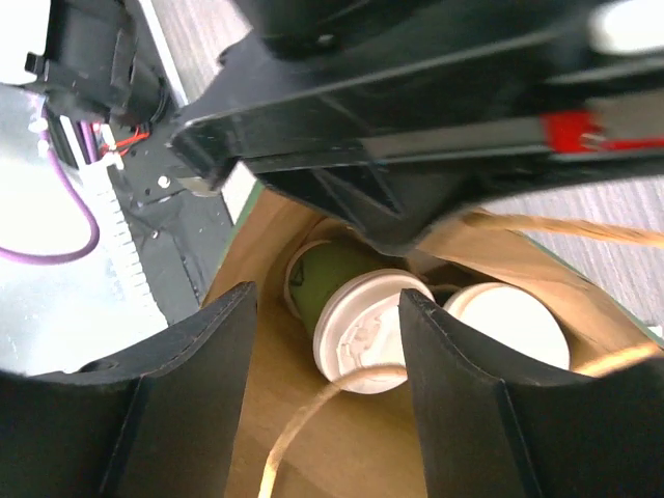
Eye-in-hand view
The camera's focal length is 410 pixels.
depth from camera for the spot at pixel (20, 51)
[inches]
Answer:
Approximately 9.4 inches.
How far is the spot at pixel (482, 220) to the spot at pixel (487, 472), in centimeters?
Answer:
~8.3 centimeters
